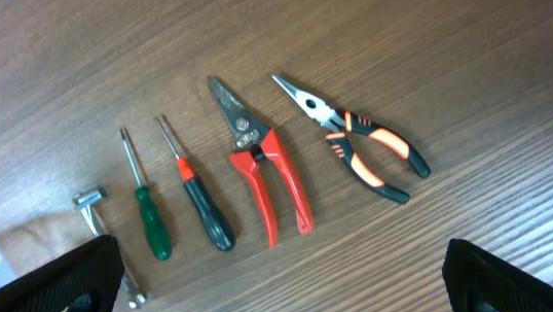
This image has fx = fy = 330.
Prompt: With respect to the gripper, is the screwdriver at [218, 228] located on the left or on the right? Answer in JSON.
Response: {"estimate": "left"}

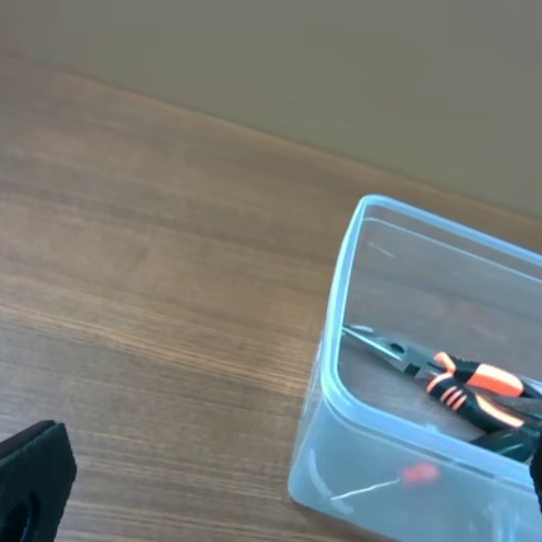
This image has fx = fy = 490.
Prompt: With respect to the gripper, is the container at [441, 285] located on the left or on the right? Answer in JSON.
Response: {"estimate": "right"}

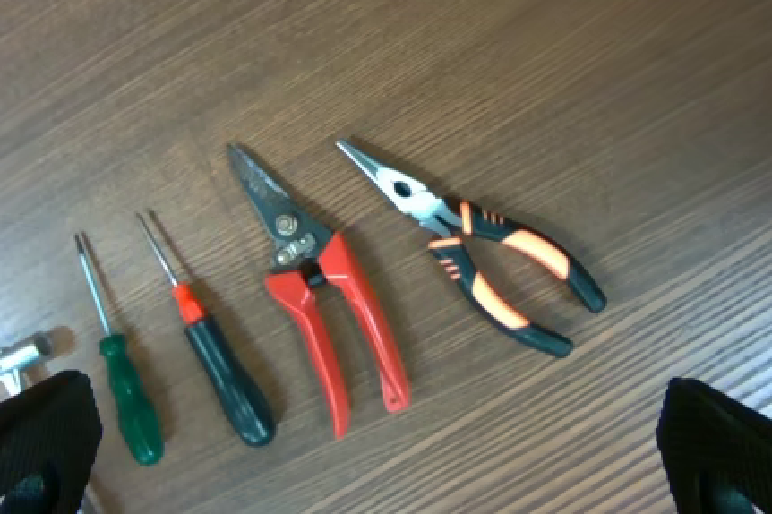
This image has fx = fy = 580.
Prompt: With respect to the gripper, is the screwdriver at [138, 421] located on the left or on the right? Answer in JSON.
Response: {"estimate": "left"}

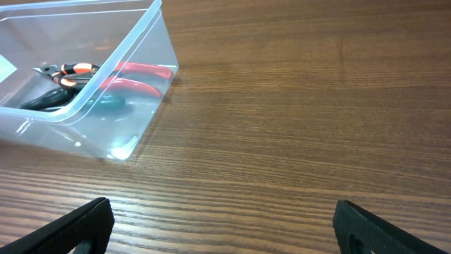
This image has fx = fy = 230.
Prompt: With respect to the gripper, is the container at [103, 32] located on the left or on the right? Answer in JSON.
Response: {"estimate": "left"}

